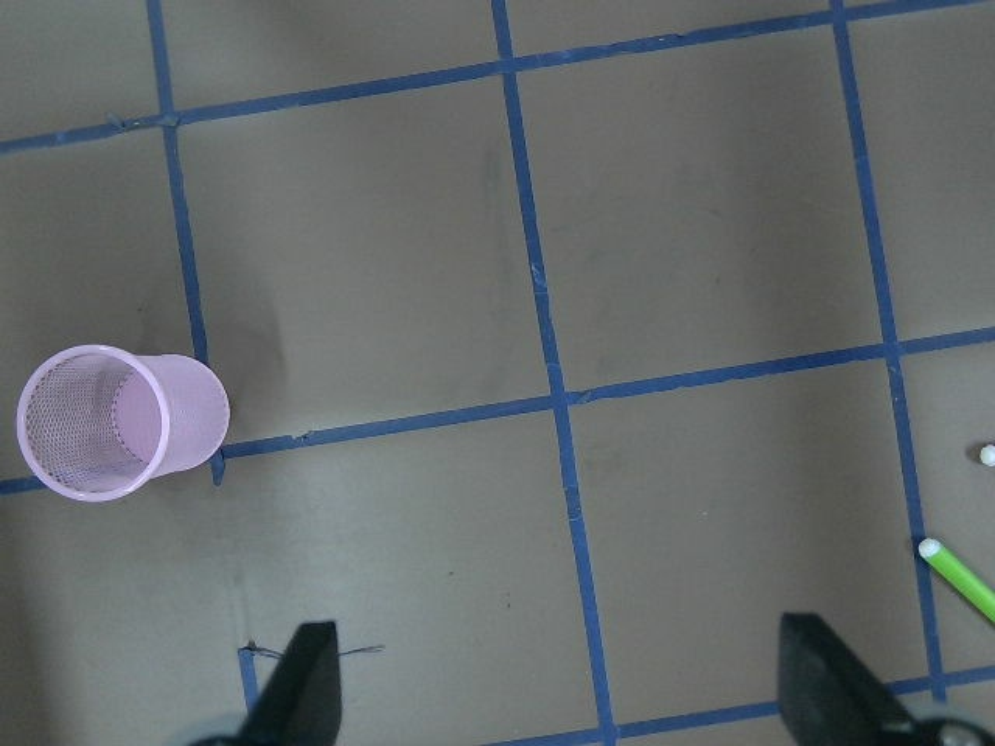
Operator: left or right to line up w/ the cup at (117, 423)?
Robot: left
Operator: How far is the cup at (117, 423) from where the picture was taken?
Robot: 510 mm from the camera.
